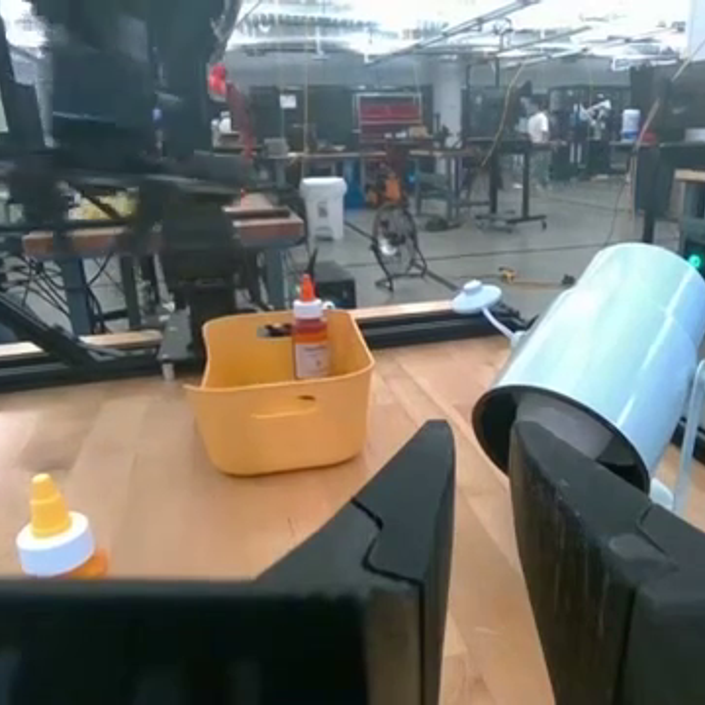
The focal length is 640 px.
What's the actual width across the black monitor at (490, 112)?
About 40cm.

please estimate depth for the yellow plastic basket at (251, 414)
About 45cm.

